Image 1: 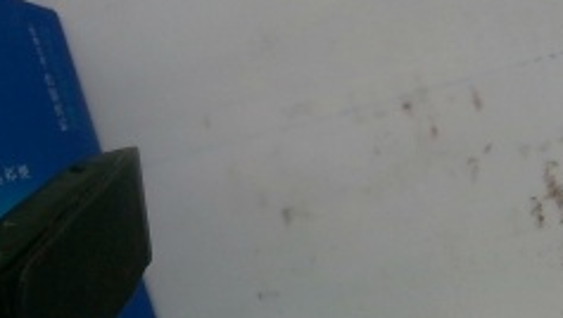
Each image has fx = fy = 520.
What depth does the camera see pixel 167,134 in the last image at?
roughly 253mm
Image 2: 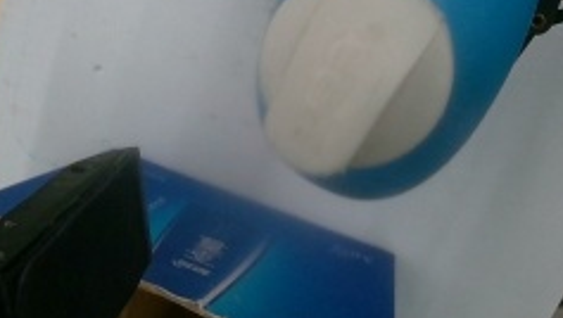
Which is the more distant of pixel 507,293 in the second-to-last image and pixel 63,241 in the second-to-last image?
pixel 507,293 in the second-to-last image
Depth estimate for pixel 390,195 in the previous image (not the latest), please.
roughly 242mm
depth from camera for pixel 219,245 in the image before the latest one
roughly 257mm
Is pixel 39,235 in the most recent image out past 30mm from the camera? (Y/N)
Y
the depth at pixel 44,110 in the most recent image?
roughly 442mm
